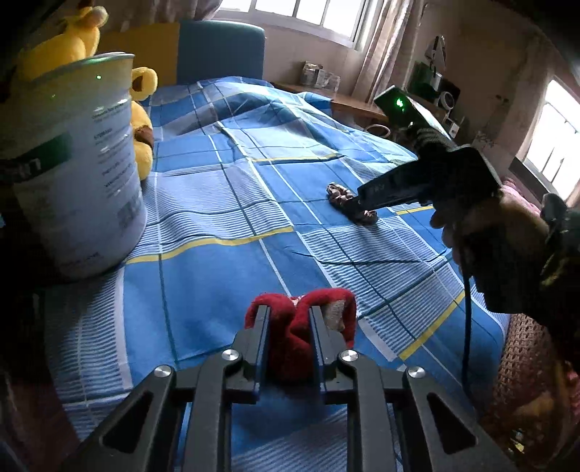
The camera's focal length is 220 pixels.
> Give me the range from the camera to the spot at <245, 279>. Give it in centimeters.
~17.4 cm
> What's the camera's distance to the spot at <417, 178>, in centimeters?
~13.8 cm
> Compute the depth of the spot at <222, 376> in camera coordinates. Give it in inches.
~2.5 in
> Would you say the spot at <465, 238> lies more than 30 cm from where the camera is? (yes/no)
no
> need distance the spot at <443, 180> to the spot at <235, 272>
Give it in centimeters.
~17.7 cm
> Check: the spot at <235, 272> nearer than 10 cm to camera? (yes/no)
no
